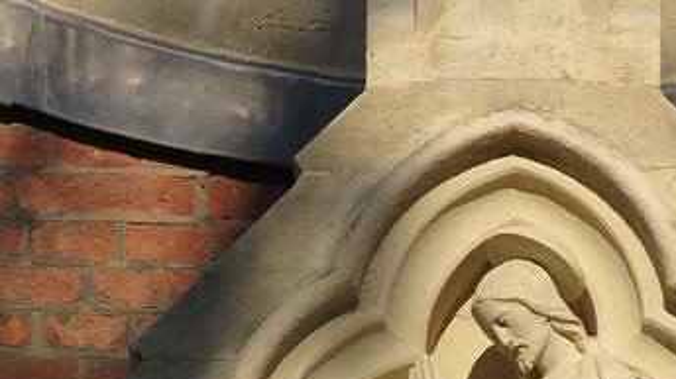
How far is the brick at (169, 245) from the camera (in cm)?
1760.9
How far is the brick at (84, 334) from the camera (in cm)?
1740.6
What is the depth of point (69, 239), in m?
17.531
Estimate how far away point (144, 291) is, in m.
17.500
